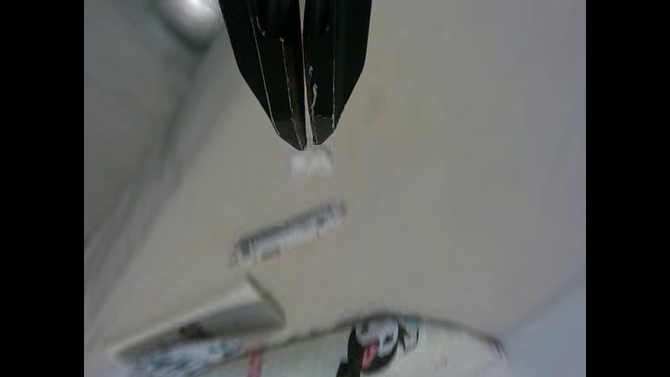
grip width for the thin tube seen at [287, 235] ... 2.7 centimeters
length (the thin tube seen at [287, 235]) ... 14.8 centimeters
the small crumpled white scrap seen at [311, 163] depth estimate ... 33.7 centimeters
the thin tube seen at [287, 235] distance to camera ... 37.0 centimeters
